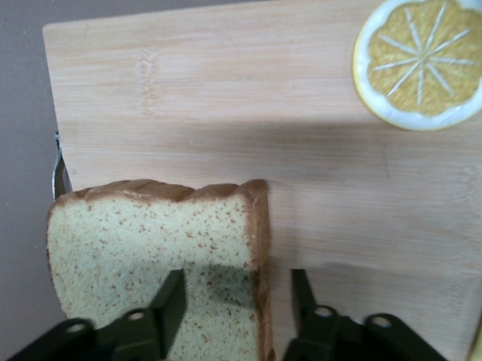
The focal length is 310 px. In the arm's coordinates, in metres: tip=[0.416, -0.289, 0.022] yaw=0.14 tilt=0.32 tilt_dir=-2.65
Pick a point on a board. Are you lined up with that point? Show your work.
Board: at (232, 93)
Where the gripper would land: (238, 282)
Error right in the picture ≈ -0.004 m
Error up in the picture ≈ 0.098 m
Picture right, in the arm's axes = (cos(yaw), sin(yaw)) = (cos(0.14), sin(0.14)) = (0.990, 0.140)
Picture up, in the arm's axes = (-sin(yaw), cos(yaw)) = (-0.140, 0.990)
Move = error right * picture right + error up * picture up = -0.004 * (0.990, 0.140) + 0.098 * (-0.140, 0.990) = (-0.018, 0.096) m
New position = tip + move = (0.416, -0.289) + (-0.018, 0.096) = (0.398, -0.193) m
Length of the move = sqrt((-0.018)^2 + 0.096^2) = 0.098 m
Lined up (within 0.02 m)? 0.098 >= 0.02, so no
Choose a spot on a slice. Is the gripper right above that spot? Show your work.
Slice: at (118, 234)
Where the gripper would land: (238, 282)
Error right in the picture ≈ -0.070 m
Error up in the picture ≈ 0.021 m
Picture right, in the arm's axes = (cos(yaw), sin(yaw)) = (cos(0.14), sin(0.14)) = (0.990, 0.140)
Picture up, in the arm's axes = (-sin(yaw), cos(yaw)) = (-0.140, 0.990)
Move = error right * picture right + error up * picture up = -0.070 * (0.990, 0.140) + 0.021 * (-0.140, 0.990) = (-0.072, 0.011) m
New position = tip + move = (0.416, -0.289) + (-0.072, 0.011) = (0.344, -0.278) m
Length of the move = sqrt((-0.072)^2 + 0.011^2) = 0.073 m
Lined up (within 0.02 m)? 0.073 >= 0.02, so no
